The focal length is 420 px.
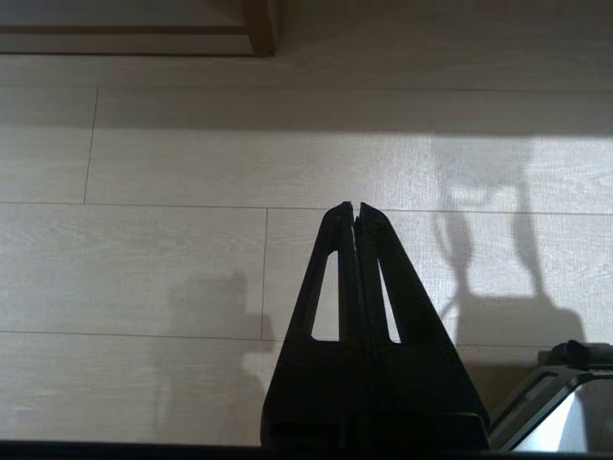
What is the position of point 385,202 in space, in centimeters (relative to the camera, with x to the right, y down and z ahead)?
(12.1, -4.2, 62.7)

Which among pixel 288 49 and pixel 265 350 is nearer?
pixel 265 350

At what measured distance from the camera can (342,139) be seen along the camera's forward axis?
25.53 inches

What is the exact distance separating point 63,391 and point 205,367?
0.21 meters

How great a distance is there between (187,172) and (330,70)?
279 millimetres

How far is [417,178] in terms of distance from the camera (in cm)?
63.2

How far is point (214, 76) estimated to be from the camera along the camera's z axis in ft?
2.22

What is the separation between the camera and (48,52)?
686 millimetres

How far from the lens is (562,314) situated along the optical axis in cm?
58.9

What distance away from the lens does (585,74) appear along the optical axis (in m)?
0.64

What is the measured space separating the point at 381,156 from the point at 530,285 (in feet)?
0.96

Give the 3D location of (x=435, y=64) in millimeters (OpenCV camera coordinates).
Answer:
(207, -265, 656)

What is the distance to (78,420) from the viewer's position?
1.983ft

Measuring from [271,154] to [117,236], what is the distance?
0.27 m

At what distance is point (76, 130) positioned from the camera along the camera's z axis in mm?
676

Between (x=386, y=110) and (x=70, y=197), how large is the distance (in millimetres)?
515

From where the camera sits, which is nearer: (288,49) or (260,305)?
(260,305)

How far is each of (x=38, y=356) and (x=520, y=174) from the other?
775 millimetres

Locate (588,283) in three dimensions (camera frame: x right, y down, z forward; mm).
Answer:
(415, 79, 593)

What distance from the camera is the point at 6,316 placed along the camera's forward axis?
0.64 metres
